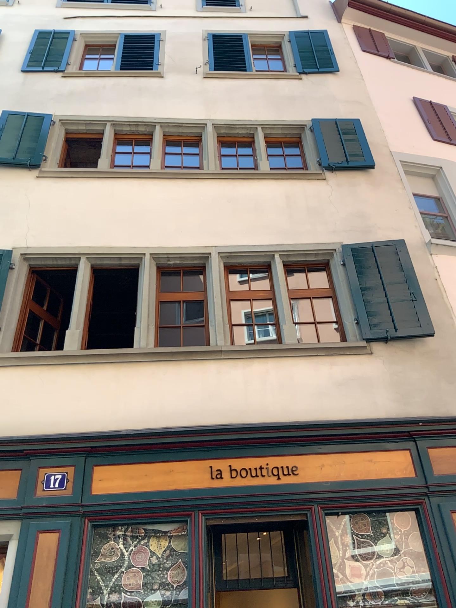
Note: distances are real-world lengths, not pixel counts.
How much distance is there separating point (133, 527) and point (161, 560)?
369 millimetres

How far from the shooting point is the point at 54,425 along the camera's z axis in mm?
4758

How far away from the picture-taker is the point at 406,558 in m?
4.31

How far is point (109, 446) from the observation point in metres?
4.63

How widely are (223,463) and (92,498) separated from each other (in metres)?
1.18

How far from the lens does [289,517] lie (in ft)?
14.5

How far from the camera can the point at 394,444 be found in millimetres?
4699

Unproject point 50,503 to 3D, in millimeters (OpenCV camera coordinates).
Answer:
(-1548, 1738, 4395)

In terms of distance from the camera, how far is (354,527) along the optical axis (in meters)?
4.42

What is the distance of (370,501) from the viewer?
4.49 m

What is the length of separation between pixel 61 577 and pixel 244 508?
1.58m

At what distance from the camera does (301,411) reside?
4.91m

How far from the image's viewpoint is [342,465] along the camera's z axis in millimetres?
4637

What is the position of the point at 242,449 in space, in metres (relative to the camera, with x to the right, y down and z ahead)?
(0.12, 1.35, 4.70)

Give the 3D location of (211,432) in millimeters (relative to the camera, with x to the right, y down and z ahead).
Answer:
(-163, 1203, 4711)
